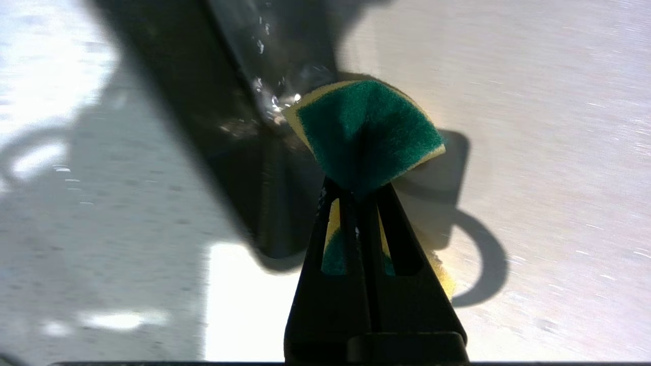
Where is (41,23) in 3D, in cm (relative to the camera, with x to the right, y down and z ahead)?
(-11.4, -6.6, 13.1)

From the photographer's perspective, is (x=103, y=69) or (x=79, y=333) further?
(x=79, y=333)

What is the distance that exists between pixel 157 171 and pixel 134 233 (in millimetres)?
40

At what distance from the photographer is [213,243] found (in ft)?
0.60

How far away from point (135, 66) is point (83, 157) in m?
0.05

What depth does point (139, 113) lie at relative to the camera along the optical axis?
148 mm

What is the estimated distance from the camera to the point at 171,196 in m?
0.17

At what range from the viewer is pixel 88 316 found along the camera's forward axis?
193 mm

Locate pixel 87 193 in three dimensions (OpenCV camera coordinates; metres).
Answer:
(-0.117, 0.003, 0.161)

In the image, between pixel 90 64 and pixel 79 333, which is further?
pixel 79 333

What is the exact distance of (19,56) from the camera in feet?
0.44

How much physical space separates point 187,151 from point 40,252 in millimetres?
98

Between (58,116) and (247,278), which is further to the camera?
(247,278)

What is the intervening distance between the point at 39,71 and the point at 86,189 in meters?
0.06

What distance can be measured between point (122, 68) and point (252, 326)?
166 millimetres

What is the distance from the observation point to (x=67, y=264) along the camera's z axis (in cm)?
17.6

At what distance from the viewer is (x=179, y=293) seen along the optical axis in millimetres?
195

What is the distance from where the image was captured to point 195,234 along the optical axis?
0.586 feet

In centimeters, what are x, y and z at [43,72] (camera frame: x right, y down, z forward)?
(-11.8, -4.8, 13.6)

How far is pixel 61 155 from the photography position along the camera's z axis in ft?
0.49

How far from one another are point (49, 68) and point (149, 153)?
0.164ft
